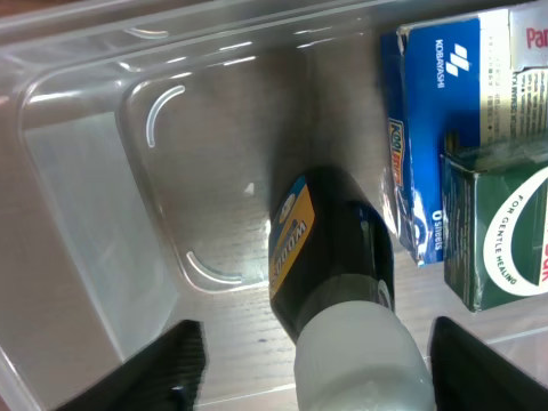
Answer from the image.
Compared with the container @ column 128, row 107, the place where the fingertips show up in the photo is lower.
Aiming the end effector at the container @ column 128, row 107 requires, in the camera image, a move up.
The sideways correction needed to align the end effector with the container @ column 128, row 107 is 79 millimetres left.
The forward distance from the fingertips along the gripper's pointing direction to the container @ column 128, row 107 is 94 millimetres.
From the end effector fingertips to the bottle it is 25 millimetres.
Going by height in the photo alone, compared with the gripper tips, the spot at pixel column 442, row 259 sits higher.
